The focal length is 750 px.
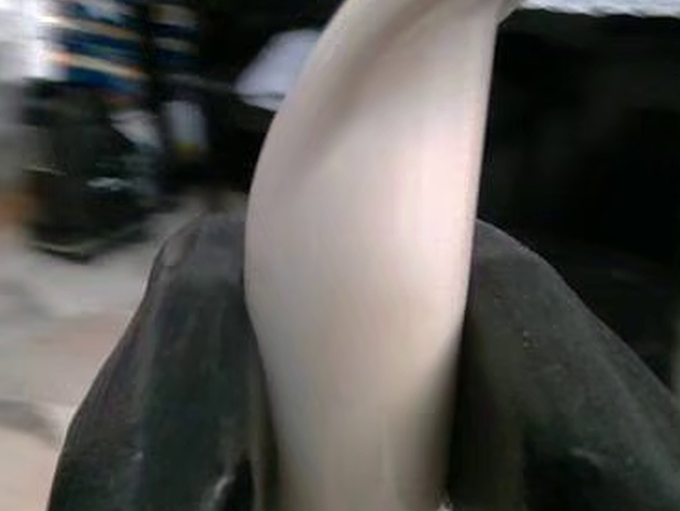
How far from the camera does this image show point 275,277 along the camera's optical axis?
0.066 meters

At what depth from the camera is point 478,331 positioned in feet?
0.227

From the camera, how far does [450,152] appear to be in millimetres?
64

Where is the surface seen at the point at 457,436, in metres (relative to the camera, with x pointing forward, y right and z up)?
(0.074, 0.011, -0.017)

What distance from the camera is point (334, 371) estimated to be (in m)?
0.068

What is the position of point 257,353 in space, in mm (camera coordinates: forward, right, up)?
(68, -8, -9)

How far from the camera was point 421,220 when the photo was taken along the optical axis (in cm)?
6.4

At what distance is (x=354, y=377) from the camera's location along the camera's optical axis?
6.8cm

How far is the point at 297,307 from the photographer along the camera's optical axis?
0.066 m

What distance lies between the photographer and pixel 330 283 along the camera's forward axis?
0.213 feet

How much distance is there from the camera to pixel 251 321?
70 millimetres

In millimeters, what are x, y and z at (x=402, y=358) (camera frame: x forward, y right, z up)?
(68, 6, -9)
